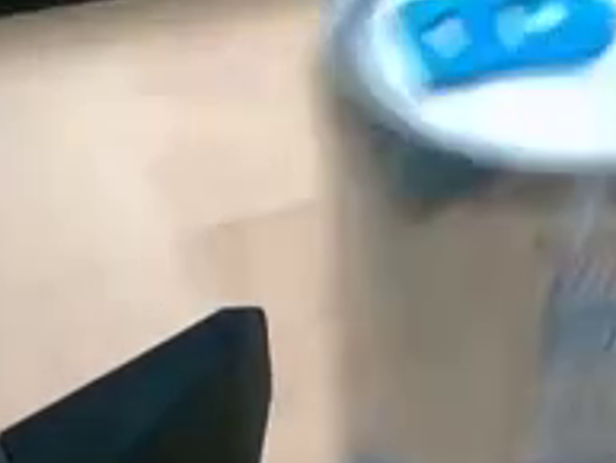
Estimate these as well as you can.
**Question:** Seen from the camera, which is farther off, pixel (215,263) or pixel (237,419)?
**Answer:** Pixel (215,263)

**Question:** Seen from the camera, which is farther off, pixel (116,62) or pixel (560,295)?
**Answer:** Pixel (116,62)

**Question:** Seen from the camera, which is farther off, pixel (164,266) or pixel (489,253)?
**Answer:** Pixel (164,266)

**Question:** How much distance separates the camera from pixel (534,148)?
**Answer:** 102mm

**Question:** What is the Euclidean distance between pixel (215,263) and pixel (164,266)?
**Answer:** 13mm

